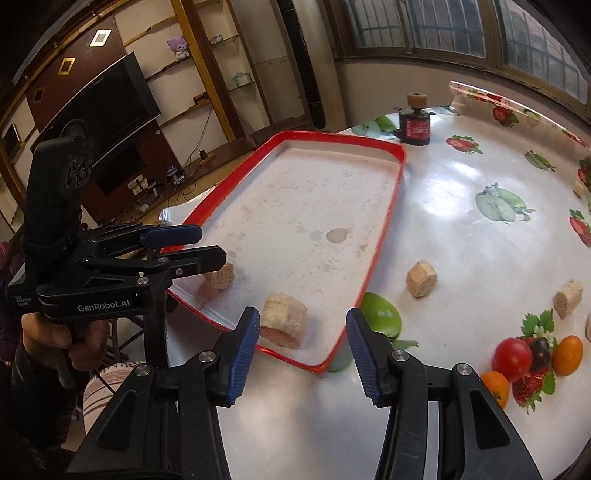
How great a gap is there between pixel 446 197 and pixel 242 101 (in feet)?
6.727

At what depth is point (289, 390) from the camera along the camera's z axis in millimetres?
146

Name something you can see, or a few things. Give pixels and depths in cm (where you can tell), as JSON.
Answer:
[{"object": "green fruit", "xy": [381, 318], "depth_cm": 16.6}, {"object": "cork lid", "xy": [417, 100], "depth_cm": 26.6}, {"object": "red-rimmed white tray", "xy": [349, 236], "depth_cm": 22.2}, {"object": "red tomato", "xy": [512, 353]}]

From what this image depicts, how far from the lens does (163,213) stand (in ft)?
0.968

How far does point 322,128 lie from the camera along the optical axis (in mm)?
1787

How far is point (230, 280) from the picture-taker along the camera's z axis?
0.669ft

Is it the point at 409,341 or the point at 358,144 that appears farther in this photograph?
the point at 358,144

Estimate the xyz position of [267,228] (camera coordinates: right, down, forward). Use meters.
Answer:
(-0.038, -0.029, 0.249)

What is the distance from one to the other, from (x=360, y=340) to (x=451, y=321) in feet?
0.356

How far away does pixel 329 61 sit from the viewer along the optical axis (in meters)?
1.361

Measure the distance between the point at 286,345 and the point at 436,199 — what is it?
0.750ft

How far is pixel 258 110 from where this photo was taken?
176.7cm

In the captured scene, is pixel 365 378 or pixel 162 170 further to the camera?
pixel 162 170

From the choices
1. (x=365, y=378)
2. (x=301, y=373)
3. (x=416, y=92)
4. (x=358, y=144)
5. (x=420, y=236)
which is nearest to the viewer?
(x=365, y=378)

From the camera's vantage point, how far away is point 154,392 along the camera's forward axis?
5.6 centimetres

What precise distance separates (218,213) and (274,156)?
14.3cm

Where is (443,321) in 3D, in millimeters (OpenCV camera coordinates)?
(112, 53, 148)

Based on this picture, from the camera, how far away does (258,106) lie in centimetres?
173.0
